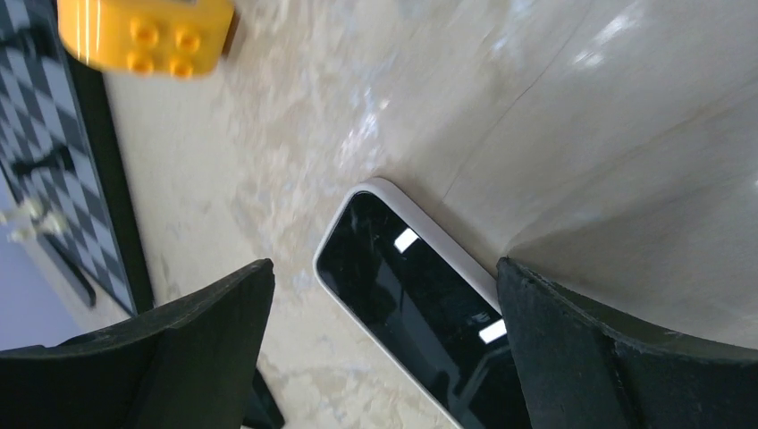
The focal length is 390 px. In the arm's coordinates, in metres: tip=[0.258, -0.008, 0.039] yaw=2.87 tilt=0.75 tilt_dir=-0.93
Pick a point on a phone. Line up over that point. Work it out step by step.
Phone: at (399, 273)
Going straight down, the gripper lands at: (409, 268)
Error right in the picture ≈ -0.005 m
Error up in the picture ≈ -0.004 m
Picture right, in the arm's axes = (cos(yaw), sin(yaw)) = (cos(2.87), sin(2.87)) = (-0.963, 0.268)
Picture up, in the arm's axes = (-sin(yaw), cos(yaw)) = (-0.268, -0.963)
Move = error right * picture right + error up * picture up = -0.005 * (-0.963, 0.268) + (-0.004) * (-0.268, -0.963) = (0.006, 0.003) m
Target = tip + move = (0.258, -0.008) + (0.006, 0.003) = (0.264, -0.005) m
Length of the move = sqrt(0.006^2 + 0.003^2) = 0.007 m
Lined up to begin with (within 0.02 m)? 0.007 < 0.02, so yes
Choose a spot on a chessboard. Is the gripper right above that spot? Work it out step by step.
Chessboard: at (54, 116)
Going straight down, the gripper lands at: (409, 268)
Error right in the picture ≈ -0.336 m
Error up in the picture ≈ 0.040 m
Picture right, in the arm's axes = (cos(yaw), sin(yaw)) = (cos(2.87), sin(2.87)) = (-0.963, 0.268)
Picture up, in the arm's axes = (-sin(yaw), cos(yaw)) = (-0.268, -0.963)
Move = error right * picture right + error up * picture up = -0.336 * (-0.963, 0.268) + 0.040 * (-0.268, -0.963) = (0.313, -0.129) m
Target = tip + move = (0.258, -0.008) + (0.313, -0.129) = (0.571, -0.137) m
Length of the move = sqrt(0.313^2 + (-0.129)^2) = 0.339 m
Lined up (within 0.02 m)? 0.339 >= 0.02, so no
